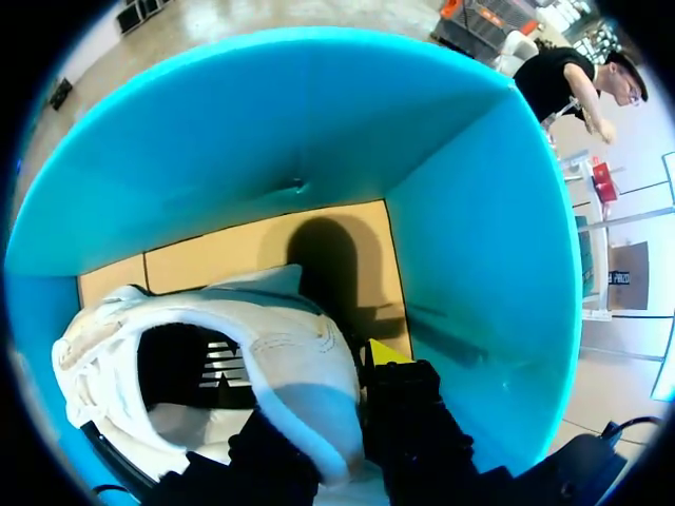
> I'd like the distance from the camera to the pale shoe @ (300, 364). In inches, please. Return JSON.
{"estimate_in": 2.5}
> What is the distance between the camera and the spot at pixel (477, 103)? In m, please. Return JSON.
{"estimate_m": 0.055}
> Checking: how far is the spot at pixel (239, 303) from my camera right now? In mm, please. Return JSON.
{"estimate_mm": 74}
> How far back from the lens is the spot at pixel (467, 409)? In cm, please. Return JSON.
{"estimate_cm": 10.2}
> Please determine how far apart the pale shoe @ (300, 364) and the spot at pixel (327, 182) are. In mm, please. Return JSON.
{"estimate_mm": 91}
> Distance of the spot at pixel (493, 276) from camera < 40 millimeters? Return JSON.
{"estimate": false}
